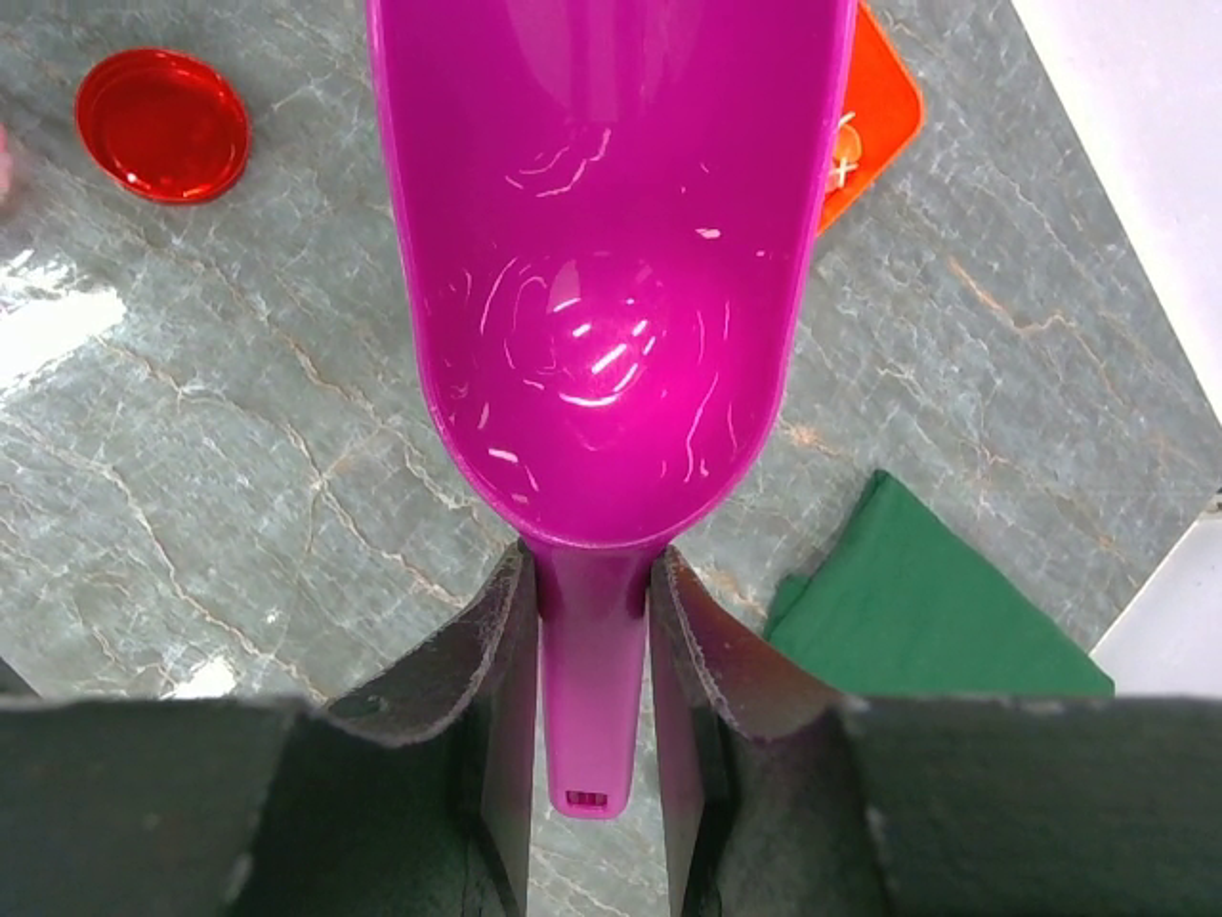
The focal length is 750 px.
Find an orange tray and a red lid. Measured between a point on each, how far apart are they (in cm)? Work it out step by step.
Orange tray: pixel (884, 100), depth ~ 42.5 cm
Red lid: pixel (163, 123), depth ~ 32.0 cm
Gap across the image ~ 35.7 cm
Depth gap = 42.5 - 32.0 = 10.5 cm
Total distance = sqrt(gap across the image**2 + depth gap**2) = sqrt(35.7**2 + 10.5**2) = 37.2 cm
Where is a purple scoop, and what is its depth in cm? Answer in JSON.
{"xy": [608, 163], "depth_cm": 10.7}
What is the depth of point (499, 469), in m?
0.127
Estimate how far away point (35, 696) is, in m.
0.302
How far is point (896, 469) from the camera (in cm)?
46.8
